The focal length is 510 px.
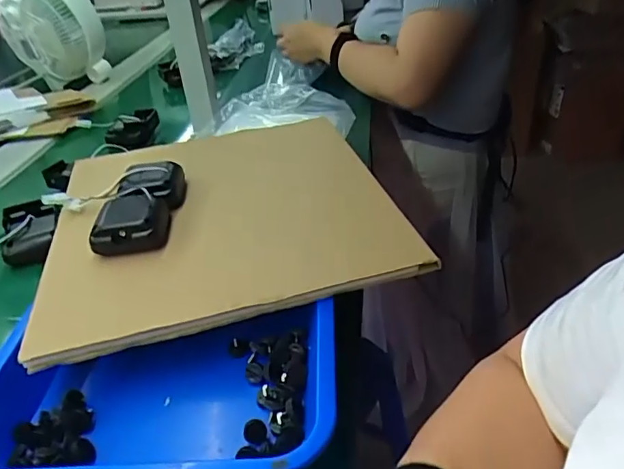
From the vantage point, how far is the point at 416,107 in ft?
2.963

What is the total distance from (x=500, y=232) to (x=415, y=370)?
0.389 m

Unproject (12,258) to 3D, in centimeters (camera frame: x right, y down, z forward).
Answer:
(-34.0, 2.8, 58.3)

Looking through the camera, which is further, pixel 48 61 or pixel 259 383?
pixel 48 61

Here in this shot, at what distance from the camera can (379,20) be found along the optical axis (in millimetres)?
960

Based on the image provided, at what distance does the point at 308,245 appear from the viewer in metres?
1.018

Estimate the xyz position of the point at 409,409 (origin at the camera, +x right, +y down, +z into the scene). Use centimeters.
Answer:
(24.4, 43.6, 128.0)

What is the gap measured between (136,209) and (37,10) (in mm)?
788

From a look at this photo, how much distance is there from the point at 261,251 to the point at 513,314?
764 millimetres

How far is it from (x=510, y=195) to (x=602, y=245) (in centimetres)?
67.1

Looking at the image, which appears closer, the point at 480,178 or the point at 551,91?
the point at 480,178

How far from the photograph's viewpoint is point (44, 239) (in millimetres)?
581

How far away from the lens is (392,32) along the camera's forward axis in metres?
0.988

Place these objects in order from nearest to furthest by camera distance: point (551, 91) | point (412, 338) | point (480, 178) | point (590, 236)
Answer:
point (480, 178)
point (412, 338)
point (590, 236)
point (551, 91)

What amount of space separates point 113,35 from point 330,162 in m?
1.627

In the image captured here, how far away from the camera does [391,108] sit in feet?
2.909

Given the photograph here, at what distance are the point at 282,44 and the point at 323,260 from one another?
43.6 cm

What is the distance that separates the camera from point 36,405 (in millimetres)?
389

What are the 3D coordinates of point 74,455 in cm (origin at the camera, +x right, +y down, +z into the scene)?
(-16.7, 15.5, 36.0)

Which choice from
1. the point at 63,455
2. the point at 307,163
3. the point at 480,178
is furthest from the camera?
the point at 480,178

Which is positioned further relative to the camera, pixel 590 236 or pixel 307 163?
pixel 590 236

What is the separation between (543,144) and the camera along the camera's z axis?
220.3cm

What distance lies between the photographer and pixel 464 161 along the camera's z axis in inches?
39.90
